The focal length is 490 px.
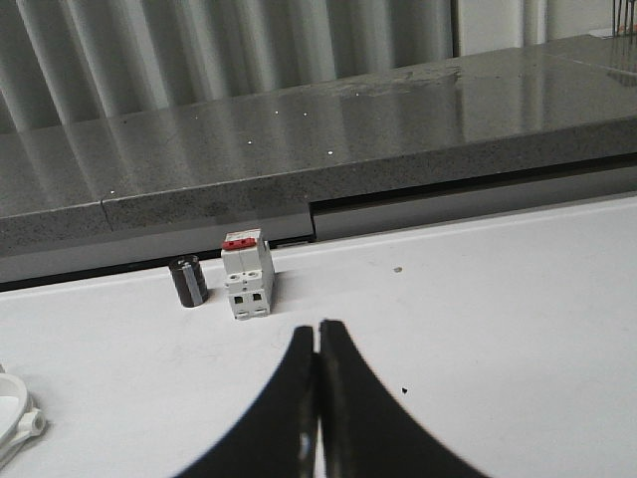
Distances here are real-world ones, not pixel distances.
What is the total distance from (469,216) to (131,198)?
0.387m

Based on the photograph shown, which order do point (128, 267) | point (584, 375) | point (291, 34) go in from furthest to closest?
point (291, 34) → point (128, 267) → point (584, 375)

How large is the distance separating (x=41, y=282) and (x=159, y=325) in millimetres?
243

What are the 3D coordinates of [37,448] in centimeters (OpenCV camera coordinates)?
(-20.5, 16.3, 36.4)

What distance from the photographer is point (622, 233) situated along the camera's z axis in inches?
19.27

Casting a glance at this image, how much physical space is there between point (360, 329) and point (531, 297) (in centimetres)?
14.9

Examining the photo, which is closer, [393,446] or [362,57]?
[393,446]

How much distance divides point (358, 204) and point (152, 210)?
237mm

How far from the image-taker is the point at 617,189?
0.562 m

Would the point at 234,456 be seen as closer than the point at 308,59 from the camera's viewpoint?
Yes

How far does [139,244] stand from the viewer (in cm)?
59.4

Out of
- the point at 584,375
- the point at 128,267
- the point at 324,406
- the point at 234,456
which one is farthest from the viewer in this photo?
the point at 128,267

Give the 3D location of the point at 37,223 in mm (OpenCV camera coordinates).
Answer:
(-317, -4, 564)

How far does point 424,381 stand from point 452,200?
0.266 meters

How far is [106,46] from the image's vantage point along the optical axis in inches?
41.79

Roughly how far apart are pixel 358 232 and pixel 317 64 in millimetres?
604

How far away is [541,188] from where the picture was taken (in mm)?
561

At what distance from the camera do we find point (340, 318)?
0.443 metres

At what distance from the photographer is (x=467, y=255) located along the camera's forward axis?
50.1 centimetres

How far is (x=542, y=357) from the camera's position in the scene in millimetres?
360

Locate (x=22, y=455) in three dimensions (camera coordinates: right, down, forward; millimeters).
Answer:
(-214, 167, 360)

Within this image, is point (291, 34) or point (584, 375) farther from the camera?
point (291, 34)

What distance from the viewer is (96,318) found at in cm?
51.4
